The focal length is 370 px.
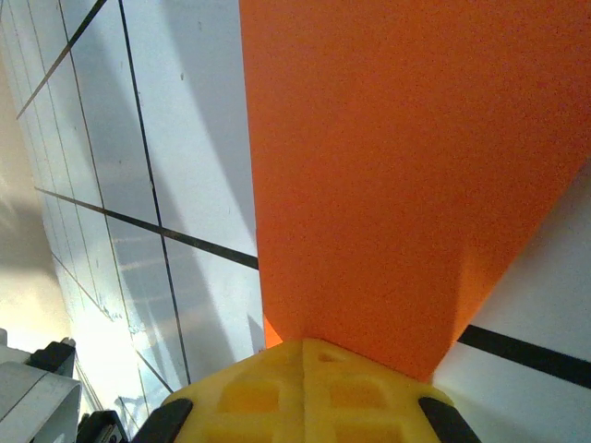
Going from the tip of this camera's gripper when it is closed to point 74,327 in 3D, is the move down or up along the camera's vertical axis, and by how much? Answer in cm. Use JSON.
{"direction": "down", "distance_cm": 12.4}

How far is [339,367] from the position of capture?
0.244 feet

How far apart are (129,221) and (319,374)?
6.31 inches

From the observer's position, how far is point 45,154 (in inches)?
15.06

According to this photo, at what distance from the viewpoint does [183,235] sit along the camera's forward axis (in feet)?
0.475

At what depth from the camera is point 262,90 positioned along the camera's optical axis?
8.1cm

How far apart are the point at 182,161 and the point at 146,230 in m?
0.064

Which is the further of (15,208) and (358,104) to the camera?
(15,208)

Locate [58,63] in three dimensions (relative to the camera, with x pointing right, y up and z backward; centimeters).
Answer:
(-16.1, 11.1, -24.6)

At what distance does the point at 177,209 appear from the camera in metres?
0.143

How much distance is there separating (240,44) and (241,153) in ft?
0.089

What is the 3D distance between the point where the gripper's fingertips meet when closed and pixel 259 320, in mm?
25

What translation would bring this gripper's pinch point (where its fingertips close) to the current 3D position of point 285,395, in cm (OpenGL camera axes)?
(-0.4, 0.4, 2.8)

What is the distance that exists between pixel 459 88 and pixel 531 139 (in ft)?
0.039

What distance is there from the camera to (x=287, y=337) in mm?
96

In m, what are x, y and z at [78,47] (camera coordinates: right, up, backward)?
(-0.120, 0.099, -0.200)

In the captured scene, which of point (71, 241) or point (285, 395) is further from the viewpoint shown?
point (71, 241)

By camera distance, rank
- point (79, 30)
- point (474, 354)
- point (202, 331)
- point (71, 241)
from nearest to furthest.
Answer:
1. point (474, 354)
2. point (202, 331)
3. point (79, 30)
4. point (71, 241)

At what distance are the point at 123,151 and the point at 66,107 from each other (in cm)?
12.2

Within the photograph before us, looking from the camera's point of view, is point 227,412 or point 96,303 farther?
point 96,303

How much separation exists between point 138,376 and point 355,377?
0.253 meters

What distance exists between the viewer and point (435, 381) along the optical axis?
0.068 m

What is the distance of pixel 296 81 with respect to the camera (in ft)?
0.238

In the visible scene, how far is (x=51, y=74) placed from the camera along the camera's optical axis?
0.272m

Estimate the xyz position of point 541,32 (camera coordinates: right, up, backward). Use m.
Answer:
(0.029, 0.023, -0.042)

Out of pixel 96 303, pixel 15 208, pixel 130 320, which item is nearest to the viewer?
pixel 130 320

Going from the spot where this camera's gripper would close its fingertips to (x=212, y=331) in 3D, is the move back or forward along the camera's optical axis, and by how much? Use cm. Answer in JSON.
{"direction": "forward", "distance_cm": 5.0}
